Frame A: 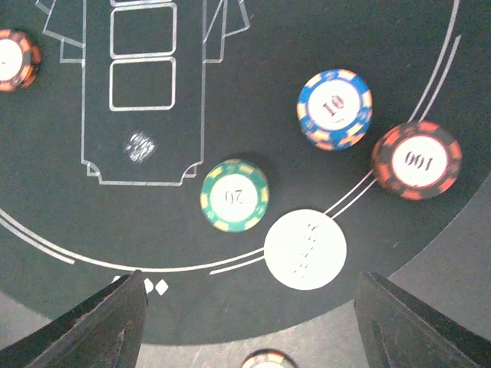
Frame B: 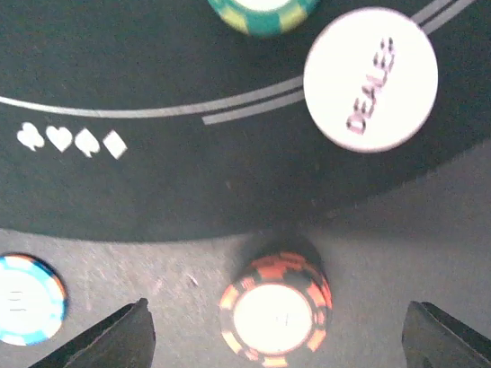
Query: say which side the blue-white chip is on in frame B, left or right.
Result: left
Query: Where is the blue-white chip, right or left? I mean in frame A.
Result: right
